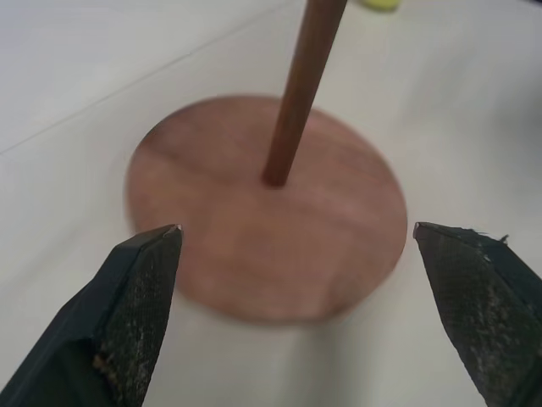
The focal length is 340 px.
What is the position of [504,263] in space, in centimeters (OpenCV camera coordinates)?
(4.8, 1.2, 6.8)

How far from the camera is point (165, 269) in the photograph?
87 millimetres

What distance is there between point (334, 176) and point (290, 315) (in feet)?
0.270

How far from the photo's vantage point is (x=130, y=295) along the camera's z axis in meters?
0.066

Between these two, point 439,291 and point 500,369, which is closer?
point 500,369

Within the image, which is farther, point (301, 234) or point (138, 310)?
point (301, 234)

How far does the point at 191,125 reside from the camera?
0.627 ft

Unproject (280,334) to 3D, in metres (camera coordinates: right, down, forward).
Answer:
(0.004, 0.054, 0.140)

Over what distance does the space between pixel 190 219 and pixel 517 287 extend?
0.124 metres

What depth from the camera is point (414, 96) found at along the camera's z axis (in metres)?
0.267

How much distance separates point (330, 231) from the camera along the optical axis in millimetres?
163

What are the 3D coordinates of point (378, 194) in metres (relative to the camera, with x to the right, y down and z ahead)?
(0.059, -0.006, 0.184)

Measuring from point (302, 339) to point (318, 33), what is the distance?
11.6cm

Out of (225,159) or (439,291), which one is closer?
(439,291)

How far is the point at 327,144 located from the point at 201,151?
74 mm

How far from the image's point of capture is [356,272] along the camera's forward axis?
15.2 cm

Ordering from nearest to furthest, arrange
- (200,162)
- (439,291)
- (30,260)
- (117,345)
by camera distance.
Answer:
(117,345) < (439,291) < (30,260) < (200,162)

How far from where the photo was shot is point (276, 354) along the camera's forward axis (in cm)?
13.5

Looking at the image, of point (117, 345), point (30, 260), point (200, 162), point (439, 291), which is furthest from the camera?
point (200, 162)

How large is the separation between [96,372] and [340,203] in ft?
0.452

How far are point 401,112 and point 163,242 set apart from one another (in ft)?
0.725

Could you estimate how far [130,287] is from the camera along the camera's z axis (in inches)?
2.61

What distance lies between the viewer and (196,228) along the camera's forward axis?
152 millimetres
